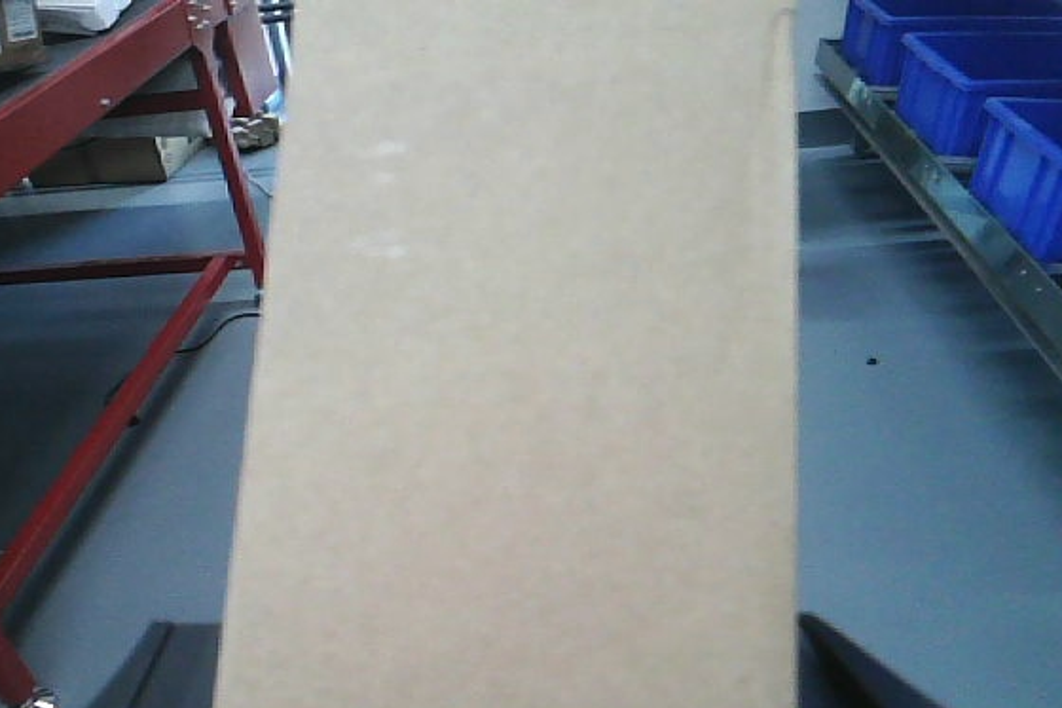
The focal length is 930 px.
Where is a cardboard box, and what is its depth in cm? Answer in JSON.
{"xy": [505, 684], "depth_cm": 7.5}
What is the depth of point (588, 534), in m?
0.076
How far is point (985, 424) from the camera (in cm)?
156.1
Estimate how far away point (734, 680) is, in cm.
7.4
